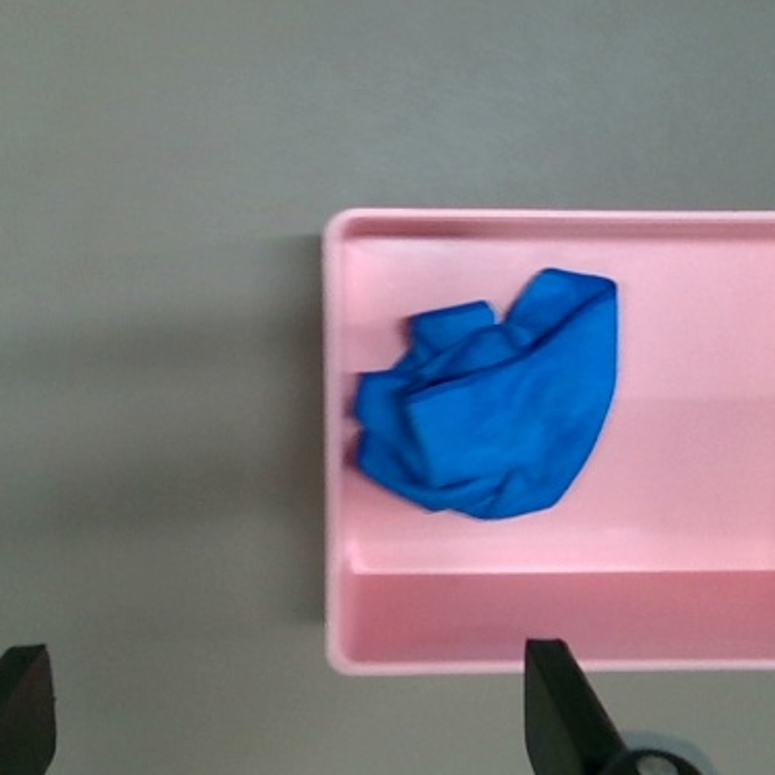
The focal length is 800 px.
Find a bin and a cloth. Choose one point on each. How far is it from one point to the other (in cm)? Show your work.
Bin: pixel (627, 647), depth ~ 44.2 cm
Cloth: pixel (492, 412), depth ~ 46.0 cm
Gap in the image plane ~ 14.8 cm
Depth gap = 46.0 - 44.2 = 1.8 cm
Total distance = sqrt(gap in the image plane**2 + depth gap**2) = sqrt(14.8**2 + 1.8**2) = 14.9 cm
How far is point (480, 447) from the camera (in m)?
0.46
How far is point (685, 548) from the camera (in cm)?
51.8
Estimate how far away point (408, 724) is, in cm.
54.0
